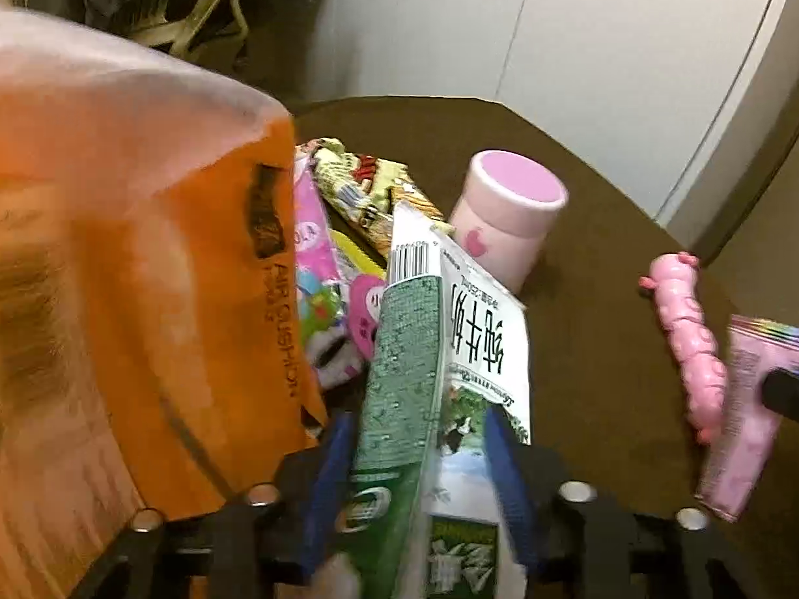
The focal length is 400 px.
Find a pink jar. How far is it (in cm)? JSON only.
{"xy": [508, 214], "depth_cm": 17.5}
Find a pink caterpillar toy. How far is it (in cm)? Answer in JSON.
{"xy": [684, 338], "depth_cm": 21.5}
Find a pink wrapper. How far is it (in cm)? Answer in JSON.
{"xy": [745, 409], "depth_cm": 12.9}
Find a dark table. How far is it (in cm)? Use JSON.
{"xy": [602, 364], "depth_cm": 20.6}
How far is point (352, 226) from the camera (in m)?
0.209
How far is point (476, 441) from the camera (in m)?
0.124
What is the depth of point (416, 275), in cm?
14.3
